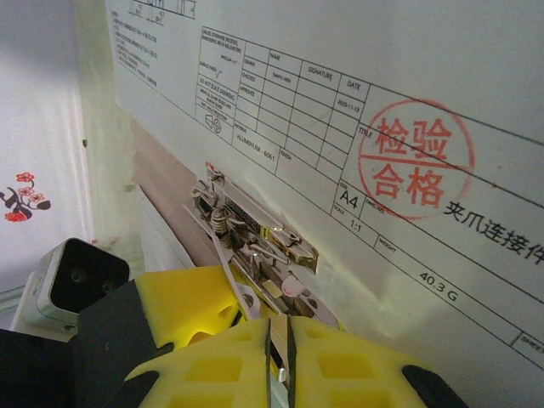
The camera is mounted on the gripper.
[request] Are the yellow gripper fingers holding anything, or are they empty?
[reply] The fingers look closed with nothing clearly held between them, though they are right by the clip.
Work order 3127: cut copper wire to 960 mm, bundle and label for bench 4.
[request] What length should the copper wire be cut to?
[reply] 960 mm
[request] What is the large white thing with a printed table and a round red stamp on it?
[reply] It is a printed sheet of paper that looks like a technical drawing.
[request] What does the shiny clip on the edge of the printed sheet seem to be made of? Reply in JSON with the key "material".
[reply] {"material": "metal"}
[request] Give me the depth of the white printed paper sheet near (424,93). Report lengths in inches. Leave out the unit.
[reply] 2.3
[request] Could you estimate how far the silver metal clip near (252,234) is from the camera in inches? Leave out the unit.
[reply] 4.6
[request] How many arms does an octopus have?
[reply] Eight arms
